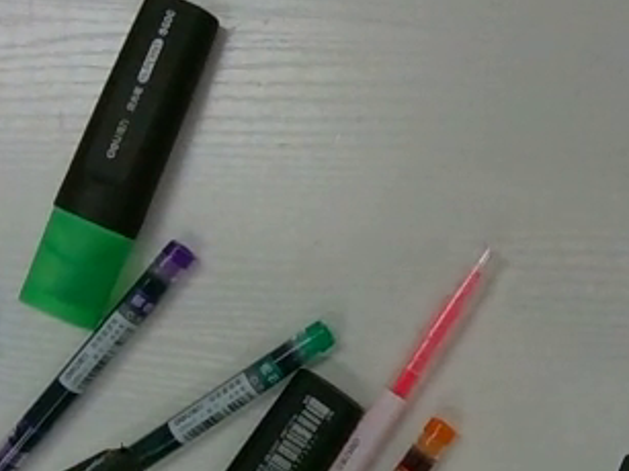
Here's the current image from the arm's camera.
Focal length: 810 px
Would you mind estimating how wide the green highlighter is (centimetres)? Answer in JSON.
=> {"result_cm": 2.6}
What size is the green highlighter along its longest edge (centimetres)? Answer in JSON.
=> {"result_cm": 10.2}
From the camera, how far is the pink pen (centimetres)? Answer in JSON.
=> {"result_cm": 25.1}
